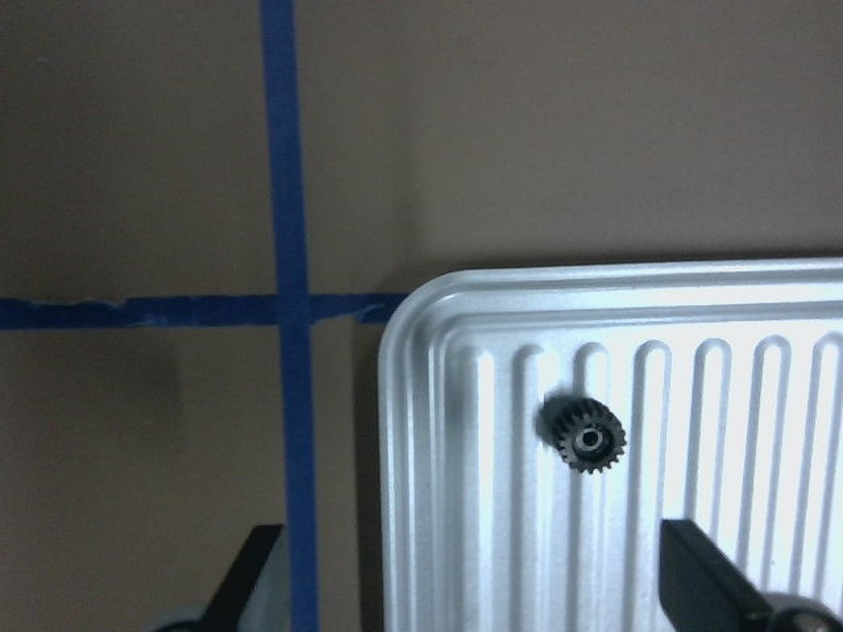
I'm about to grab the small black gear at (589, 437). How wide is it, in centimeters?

2.3

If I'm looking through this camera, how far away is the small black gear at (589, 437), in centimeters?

19.5

